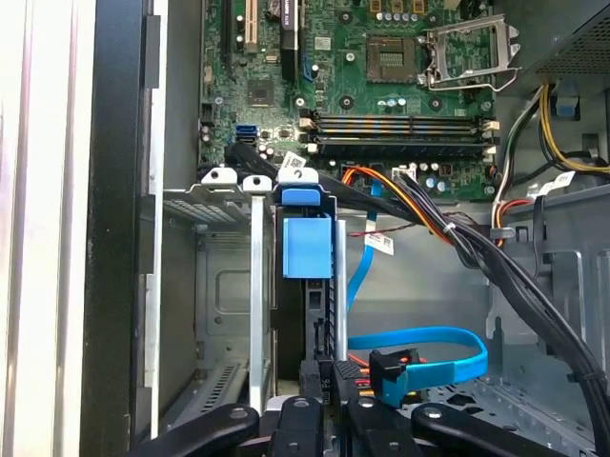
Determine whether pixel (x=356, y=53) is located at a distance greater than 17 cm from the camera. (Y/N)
Y.
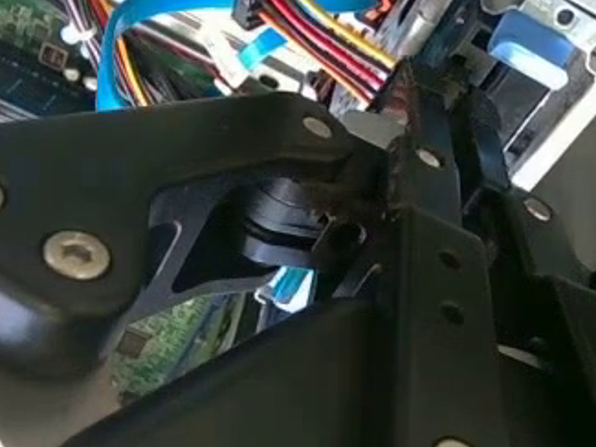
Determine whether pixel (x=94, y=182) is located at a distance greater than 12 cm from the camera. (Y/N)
N.
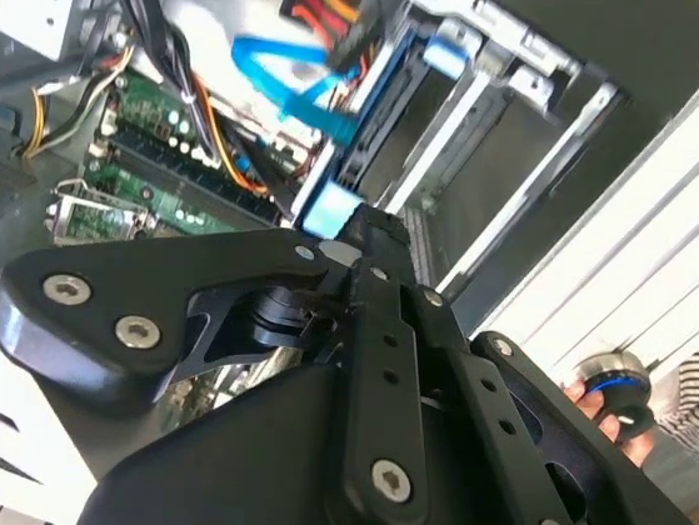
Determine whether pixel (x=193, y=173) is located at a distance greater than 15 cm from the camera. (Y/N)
Y.
